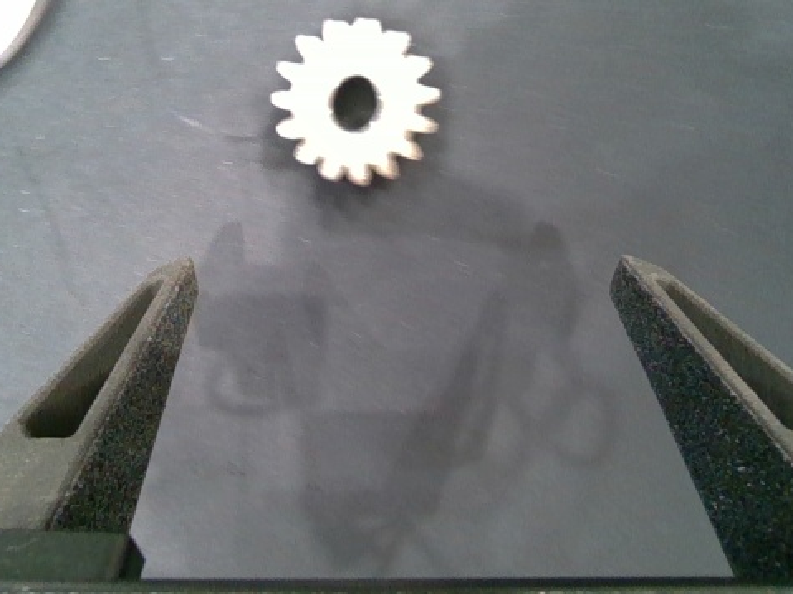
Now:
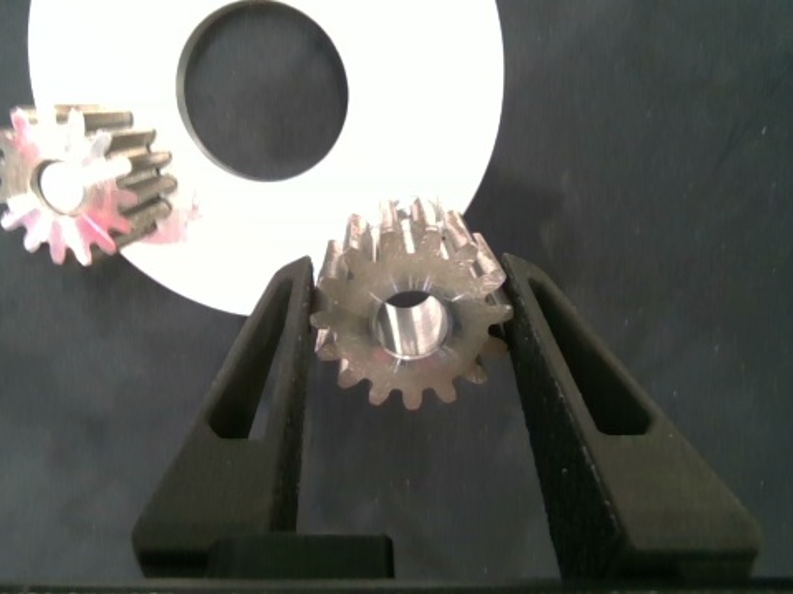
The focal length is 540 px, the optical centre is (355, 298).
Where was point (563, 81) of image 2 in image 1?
out of view
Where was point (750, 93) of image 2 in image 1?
out of view
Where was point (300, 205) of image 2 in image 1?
out of view
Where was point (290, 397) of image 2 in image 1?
on the gripper
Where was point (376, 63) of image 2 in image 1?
out of view
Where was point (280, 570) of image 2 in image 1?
on the gripper
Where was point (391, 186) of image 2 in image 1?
out of view
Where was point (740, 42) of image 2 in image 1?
out of view
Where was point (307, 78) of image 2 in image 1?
out of view
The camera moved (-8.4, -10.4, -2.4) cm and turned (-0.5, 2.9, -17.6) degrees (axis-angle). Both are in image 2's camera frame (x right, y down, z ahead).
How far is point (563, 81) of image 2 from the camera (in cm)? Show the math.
In image 1: out of view, so can't triangulate
Depth by eye: about 15.4 cm
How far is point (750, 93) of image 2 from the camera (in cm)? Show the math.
In image 1: out of view, so can't triangulate
Depth by eye: about 15.1 cm
